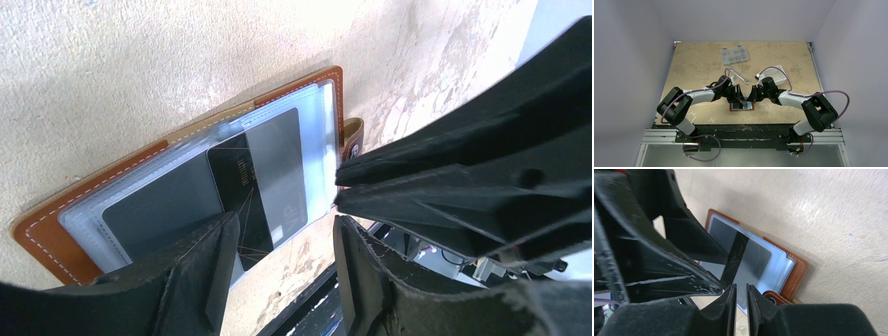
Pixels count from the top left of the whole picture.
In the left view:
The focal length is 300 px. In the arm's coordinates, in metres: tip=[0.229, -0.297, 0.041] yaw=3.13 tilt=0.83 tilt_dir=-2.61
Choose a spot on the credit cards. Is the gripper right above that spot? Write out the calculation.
Credit cards: pixel (272, 168)
Where the gripper would land: (255, 200)
Gap right in the picture ≈ 0.013 m
Gap up in the picture ≈ 0.015 m
Picture right, in the arm's axes = (cos(yaw), sin(yaw)) = (cos(3.13), sin(3.13)) = (-1.000, 0.012)
Picture up, in the arm's axes = (-sin(yaw), cos(yaw)) = (-0.012, -1.000)
Move = gap right · picture right + gap up · picture up = 0.013 · (-1.000, 0.012) + 0.015 · (-0.012, -1.000) = (-0.013, -0.015) m
Goal = tip + move = (0.229, -0.297) + (-0.013, -0.015) = (0.216, -0.312) m
Length of the move = √((-0.013)² + (-0.015)²) = 0.01985 m
Lined up (within 0.02 m)? 0.01985 < 0.02, so yes
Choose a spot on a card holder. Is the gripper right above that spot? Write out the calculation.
Card holder: pixel (49, 240)
Where the gripper would land: (255, 200)
Gap right in the picture ≈ -0.086 m
Gap up in the picture ≈ 0.017 m (as if seen from straight overhead; perspective puts the point's pixel below the landing spot)
Picture right, in the arm's axes = (cos(yaw), sin(yaw)) = (cos(3.13), sin(3.13)) = (-1.000, 0.012)
Picture up, in the arm's axes = (-sin(yaw), cos(yaw)) = (-0.012, -1.000)
Move = gap right · picture right + gap up · picture up = -0.086 · (-1.000, 0.012) + 0.017 · (-0.012, -1.000) = (0.086, -0.018) m
Goal = tip + move = (0.229, -0.297) + (0.086, -0.018) = (0.315, -0.315) m
Length of the move = √(0.086² + (-0.018)²) = 0.088 m
Lined up (within 0.02 m)? 0.088 ≥ 0.02, so no
